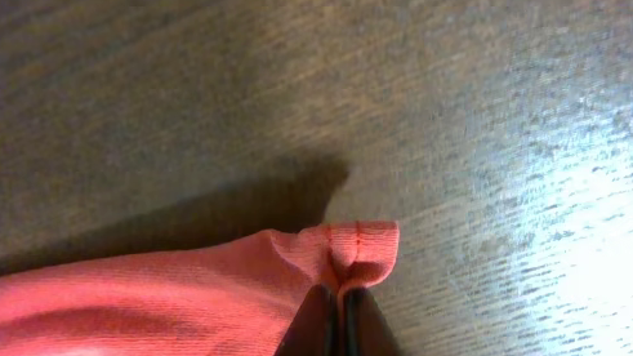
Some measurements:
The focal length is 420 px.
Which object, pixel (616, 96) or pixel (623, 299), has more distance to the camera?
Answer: pixel (623, 299)
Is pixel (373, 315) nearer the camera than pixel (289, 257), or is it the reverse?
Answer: pixel (373, 315)
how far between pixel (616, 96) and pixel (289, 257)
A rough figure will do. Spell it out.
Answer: nine centimetres
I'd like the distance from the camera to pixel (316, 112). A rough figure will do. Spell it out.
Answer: ten centimetres
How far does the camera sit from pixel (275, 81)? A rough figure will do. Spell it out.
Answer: ten centimetres
